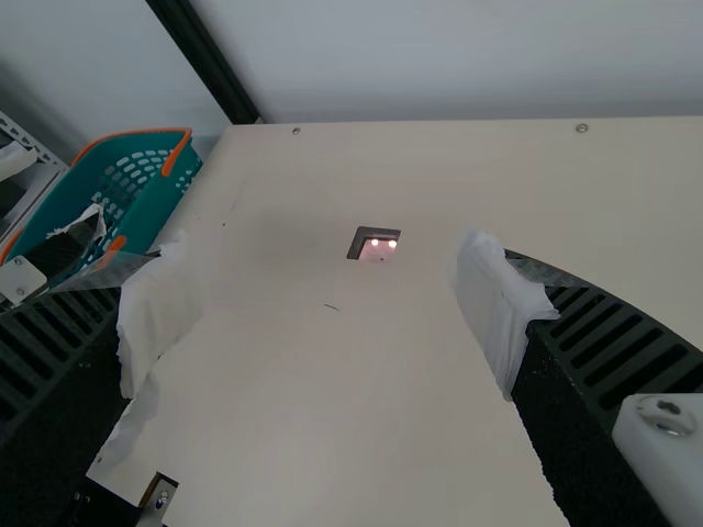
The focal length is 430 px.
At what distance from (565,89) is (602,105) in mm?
54

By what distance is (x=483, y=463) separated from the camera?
388mm

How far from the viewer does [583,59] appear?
0.534 metres

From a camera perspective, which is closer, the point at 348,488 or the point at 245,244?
the point at 348,488

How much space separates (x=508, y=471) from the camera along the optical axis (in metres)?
0.379

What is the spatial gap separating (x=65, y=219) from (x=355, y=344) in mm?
655

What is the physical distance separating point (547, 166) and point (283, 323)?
378 millimetres

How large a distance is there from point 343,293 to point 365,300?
0.103 feet

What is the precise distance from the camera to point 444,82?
63.2cm

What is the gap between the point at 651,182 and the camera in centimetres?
46.6

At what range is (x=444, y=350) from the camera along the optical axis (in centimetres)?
45.4

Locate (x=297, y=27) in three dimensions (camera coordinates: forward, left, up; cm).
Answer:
(64.4, 8.4, 35.4)

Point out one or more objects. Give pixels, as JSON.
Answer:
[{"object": "scanner window", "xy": [374, 247]}]

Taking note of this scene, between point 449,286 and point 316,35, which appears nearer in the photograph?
point 449,286

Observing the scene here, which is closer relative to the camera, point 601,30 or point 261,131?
point 601,30

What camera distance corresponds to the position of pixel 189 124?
94.7 centimetres

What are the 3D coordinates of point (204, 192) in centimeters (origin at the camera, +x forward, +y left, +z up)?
(73.5, 25.2, 12.0)

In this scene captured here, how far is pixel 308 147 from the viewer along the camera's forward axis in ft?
2.307
